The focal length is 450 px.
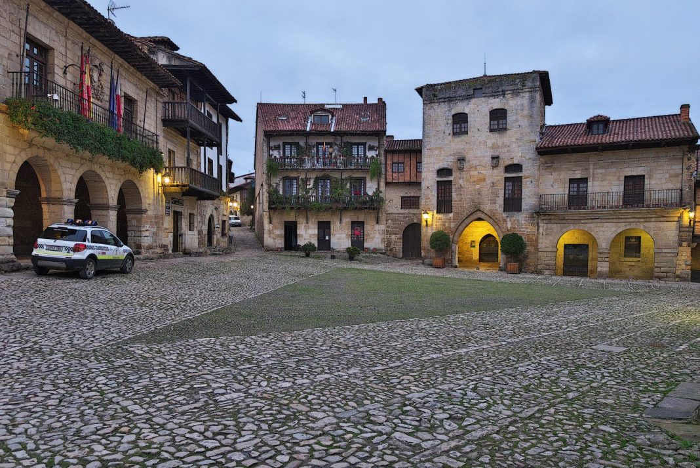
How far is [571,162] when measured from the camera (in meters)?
26.3

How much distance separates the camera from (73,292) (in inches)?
434

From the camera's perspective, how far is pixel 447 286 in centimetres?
1673

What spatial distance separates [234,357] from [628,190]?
25.9 meters

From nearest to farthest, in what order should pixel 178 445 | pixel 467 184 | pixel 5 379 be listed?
pixel 178 445
pixel 5 379
pixel 467 184

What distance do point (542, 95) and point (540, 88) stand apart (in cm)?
157

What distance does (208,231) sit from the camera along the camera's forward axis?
3050 cm

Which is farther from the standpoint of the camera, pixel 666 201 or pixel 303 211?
pixel 303 211

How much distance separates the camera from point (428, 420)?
4.19 meters

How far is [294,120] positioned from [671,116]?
24049 millimetres

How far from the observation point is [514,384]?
209 inches

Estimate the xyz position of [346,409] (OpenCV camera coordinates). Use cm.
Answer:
(-4, 173, 440)

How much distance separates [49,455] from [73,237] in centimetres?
1166

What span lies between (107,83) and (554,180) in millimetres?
23990

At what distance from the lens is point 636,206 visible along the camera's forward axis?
24.3 m

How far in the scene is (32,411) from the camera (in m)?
4.12

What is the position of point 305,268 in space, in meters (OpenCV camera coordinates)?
(-2.11, 1.63, 20.98)

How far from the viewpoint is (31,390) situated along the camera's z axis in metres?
4.66

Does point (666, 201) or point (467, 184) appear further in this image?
point (467, 184)

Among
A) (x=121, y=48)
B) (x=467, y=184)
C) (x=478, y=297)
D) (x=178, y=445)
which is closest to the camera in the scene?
(x=178, y=445)

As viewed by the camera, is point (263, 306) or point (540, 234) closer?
point (263, 306)

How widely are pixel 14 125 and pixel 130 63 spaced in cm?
752

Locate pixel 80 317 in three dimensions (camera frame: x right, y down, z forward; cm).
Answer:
(-509, 157, 844)
